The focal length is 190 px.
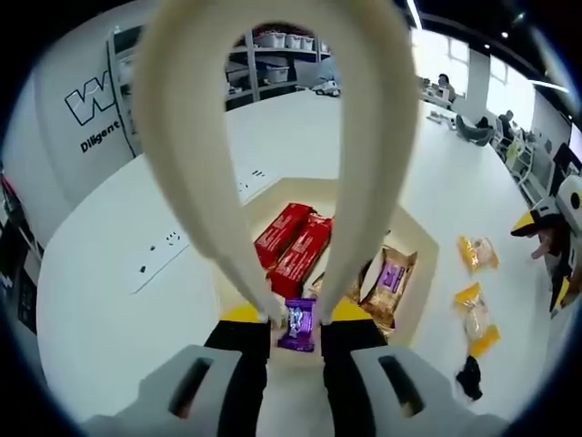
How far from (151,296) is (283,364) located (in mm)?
156

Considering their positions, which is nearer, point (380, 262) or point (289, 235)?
point (380, 262)

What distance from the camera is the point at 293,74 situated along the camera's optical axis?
220.6 cm

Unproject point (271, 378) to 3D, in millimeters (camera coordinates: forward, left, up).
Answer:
(107, 18, -121)

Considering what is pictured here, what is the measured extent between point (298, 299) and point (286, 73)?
9.683 feet

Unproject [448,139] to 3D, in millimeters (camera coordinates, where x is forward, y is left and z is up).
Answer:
(444, -510, 261)

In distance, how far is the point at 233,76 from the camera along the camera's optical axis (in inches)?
76.18

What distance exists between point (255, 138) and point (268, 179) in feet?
0.65

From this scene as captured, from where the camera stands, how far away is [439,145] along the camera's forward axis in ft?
1.31

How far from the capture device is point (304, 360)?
11.7 cm

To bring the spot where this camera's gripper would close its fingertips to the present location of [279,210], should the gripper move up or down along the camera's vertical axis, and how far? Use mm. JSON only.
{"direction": "up", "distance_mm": 59}

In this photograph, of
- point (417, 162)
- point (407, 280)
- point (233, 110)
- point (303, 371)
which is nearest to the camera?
point (303, 371)

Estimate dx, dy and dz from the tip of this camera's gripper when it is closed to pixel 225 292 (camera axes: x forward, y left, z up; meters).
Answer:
(0.017, 0.055, -0.010)

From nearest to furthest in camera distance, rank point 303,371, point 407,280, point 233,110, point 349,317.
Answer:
point 349,317, point 303,371, point 407,280, point 233,110

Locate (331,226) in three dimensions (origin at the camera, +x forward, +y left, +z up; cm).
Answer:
(18.9, -3.6, -0.8)

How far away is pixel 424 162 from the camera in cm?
32.0

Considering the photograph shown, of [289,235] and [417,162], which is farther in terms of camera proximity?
[417,162]

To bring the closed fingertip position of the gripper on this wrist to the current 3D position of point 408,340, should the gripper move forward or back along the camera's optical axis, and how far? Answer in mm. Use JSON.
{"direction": "back", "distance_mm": 31}

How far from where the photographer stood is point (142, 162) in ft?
1.48

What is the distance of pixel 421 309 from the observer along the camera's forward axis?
0.353ft

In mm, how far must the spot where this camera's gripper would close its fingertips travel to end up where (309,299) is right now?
24

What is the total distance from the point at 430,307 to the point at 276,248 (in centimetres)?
15.9

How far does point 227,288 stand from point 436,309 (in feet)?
0.63

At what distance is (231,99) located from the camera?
5.972 ft

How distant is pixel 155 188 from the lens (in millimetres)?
314

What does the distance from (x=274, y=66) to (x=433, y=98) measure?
2.37 meters
